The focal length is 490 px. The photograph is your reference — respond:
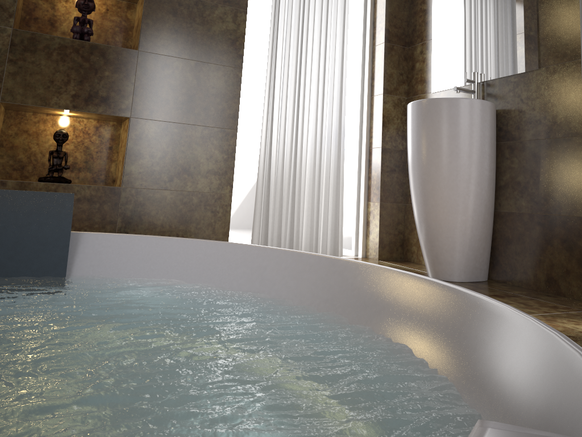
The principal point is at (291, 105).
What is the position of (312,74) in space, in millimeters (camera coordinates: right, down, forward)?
(132, -192, 3040)

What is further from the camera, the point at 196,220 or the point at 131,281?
the point at 196,220

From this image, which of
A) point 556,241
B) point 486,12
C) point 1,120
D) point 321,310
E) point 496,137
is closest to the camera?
point 321,310

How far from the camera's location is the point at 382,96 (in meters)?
3.27

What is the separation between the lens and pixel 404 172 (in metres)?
3.27

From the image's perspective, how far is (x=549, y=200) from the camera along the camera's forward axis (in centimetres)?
231

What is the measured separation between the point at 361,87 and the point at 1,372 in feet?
9.53

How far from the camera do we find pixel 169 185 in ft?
8.46

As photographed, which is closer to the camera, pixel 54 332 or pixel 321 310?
pixel 54 332

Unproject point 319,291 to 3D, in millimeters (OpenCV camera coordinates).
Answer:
(75, 498, 1315)

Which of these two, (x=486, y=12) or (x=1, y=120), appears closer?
(x=1, y=120)

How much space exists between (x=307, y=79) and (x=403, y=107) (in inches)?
30.1

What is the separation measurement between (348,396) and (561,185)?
1921 mm

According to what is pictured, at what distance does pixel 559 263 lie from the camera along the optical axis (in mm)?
2230

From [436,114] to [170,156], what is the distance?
4.58 feet

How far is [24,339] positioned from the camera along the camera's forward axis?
888 mm

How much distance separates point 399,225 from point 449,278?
30.8 inches

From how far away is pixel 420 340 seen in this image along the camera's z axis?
97 centimetres

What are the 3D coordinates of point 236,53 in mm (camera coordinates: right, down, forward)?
(-315, -299, 2846)

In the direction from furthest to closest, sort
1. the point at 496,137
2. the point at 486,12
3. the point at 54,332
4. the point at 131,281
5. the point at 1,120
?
the point at 486,12 → the point at 496,137 → the point at 1,120 → the point at 131,281 → the point at 54,332

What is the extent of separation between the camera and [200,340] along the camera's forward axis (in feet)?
3.11

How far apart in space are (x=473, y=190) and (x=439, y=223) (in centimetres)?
23

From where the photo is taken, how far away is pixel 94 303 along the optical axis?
120 centimetres
